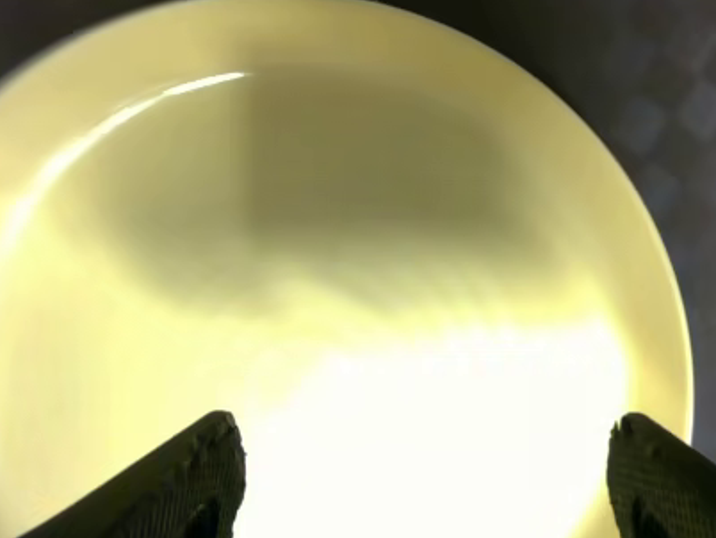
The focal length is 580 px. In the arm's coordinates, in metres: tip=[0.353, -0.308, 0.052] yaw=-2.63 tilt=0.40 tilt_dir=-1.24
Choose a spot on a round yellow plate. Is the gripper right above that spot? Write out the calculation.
Round yellow plate: pixel (275, 216)
Spot straight below the gripper: (399, 360)
Error right in the picture ≈ -0.031 m
Error up in the picture ≈ 0.037 m
Picture right, in the arm's axes = (cos(yaw), sin(yaw)) = (cos(-2.63), sin(-2.63)) = (-0.872, -0.490)
Picture up, in the arm's axes = (-sin(yaw), cos(yaw)) = (0.490, -0.872)
Move = error right × picture right + error up × picture up = -0.031 × (-0.872, -0.490) + 0.037 × (0.490, -0.872) = (0.045, -0.017) m
Goal = tip + move = (0.353, -0.308) + (0.045, -0.017) = (0.398, -0.325) m
Length of the move = √(0.045² + (-0.017)²) = 0.048 m
Lined up (within 0.02 m)? 0.048 ≥ 0.02, so no
